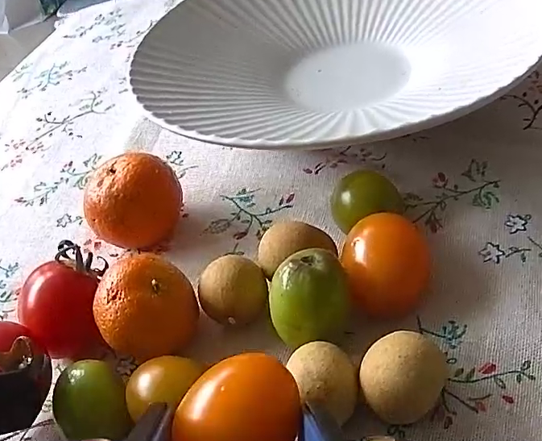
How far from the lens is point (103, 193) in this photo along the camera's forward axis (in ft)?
0.76

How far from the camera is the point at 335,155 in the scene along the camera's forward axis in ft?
0.85

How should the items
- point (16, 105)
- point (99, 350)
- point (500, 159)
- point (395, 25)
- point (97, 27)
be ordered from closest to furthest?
point (99, 350) → point (500, 159) → point (395, 25) → point (16, 105) → point (97, 27)

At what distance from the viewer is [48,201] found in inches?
11.54

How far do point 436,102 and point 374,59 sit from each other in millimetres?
82

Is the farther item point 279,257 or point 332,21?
point 332,21

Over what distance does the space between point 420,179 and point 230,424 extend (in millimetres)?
150

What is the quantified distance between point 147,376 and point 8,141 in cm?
24.1

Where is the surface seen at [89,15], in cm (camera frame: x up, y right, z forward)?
(17.5, -15.0, 47.1)

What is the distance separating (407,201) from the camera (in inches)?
9.04

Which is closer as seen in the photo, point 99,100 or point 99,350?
point 99,350

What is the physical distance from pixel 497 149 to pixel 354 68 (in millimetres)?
95

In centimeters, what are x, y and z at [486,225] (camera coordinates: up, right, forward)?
(-0.1, 7.9, 21.2)

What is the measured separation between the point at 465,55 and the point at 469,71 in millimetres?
20

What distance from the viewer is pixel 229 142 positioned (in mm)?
214

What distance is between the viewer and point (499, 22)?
262 millimetres

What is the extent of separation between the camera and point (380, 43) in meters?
0.31

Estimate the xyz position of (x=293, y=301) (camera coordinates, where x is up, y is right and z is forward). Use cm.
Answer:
(-2.4, 0.7, 17.8)

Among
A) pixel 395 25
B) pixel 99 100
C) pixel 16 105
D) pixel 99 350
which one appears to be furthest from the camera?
pixel 16 105

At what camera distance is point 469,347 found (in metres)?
0.18

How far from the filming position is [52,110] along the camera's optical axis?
0.37 meters

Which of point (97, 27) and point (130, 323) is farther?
point (97, 27)

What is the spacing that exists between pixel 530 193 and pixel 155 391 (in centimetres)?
15.7
